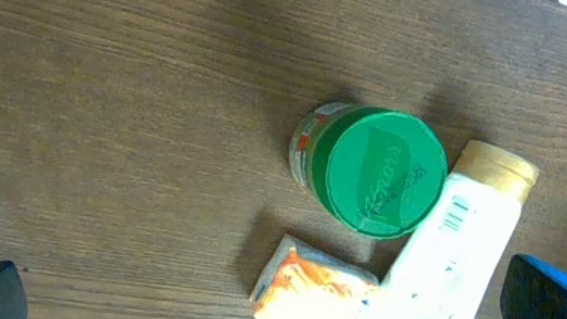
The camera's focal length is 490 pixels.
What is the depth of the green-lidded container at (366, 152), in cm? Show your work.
Real size ~ 6.2 cm
Opposite edges: (330, 213), (404, 114)
Size in pixels = sqrt((404 - 330)**2 + (213 - 114)**2) = 124 px
Depth = focal length * real size / size in pixels = 490 * 6.2 / 124 = 24.5 cm
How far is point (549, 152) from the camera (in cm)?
35.6
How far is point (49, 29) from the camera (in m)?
0.29
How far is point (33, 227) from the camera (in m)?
0.30
